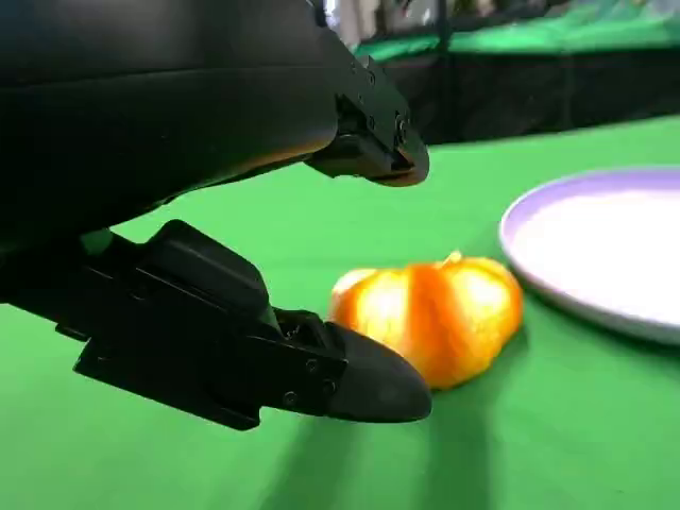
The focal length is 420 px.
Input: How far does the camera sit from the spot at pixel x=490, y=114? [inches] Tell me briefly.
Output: The spot at pixel x=490, y=114 appears at a camera distance of 35.3 inches.
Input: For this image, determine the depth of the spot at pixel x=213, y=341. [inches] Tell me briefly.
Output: The z-distance from the camera to the spot at pixel x=213, y=341 is 3.4 inches.
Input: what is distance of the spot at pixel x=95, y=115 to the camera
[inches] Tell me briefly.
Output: From the viewpoint of this photo, the spot at pixel x=95, y=115 is 2.2 inches away.
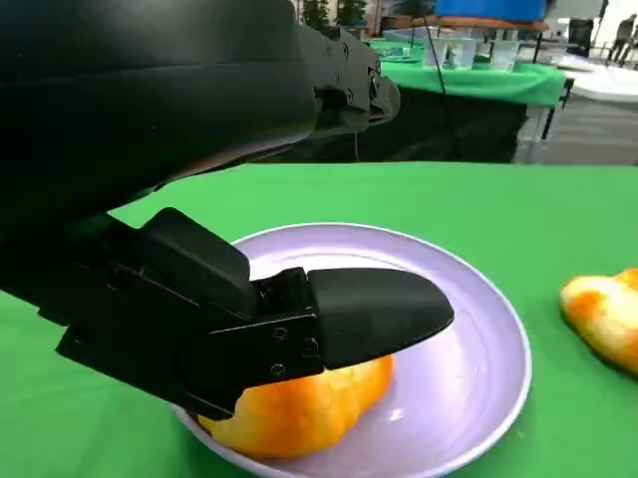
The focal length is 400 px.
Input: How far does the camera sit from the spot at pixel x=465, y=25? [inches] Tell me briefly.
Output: The spot at pixel x=465, y=25 appears at a camera distance of 33.7 inches.
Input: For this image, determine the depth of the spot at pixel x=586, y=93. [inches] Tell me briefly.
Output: The z-distance from the camera to the spot at pixel x=586, y=93 is 35.9 inches.
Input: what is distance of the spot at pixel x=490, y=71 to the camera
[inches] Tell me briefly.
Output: From the viewpoint of this photo, the spot at pixel x=490, y=71 is 32.3 inches away.
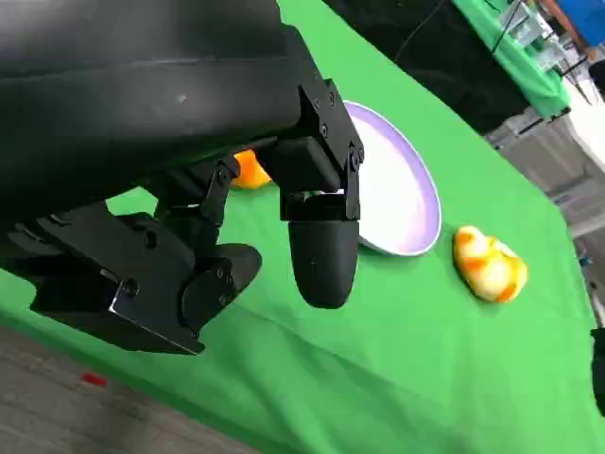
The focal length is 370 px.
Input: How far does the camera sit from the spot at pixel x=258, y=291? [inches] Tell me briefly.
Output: The spot at pixel x=258, y=291 appears at a camera distance of 11.2 inches.
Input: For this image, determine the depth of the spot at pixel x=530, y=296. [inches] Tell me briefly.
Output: The z-distance from the camera to the spot at pixel x=530, y=296 is 20.8 inches.
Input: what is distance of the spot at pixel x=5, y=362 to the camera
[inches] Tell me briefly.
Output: From the viewpoint of this photo, the spot at pixel x=5, y=362 is 28.6 inches away.
